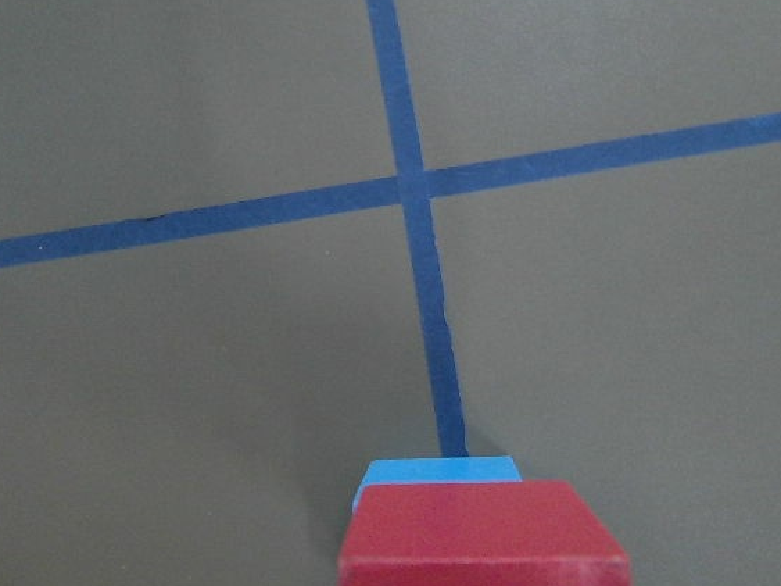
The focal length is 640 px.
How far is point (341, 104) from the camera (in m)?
0.233
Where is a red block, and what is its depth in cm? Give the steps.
Pixel: (434, 553)
Edges: (341, 553), (624, 553)
Size in pixels = 624 - 341 = 283 px
True size ~ 5.4 cm
Depth = focal length * true size / size in pixels = 640 * 5.4 / 283 = 12.2 cm
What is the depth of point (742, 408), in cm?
22.8
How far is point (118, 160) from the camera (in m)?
0.234
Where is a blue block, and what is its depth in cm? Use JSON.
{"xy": [422, 470], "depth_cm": 21.4}
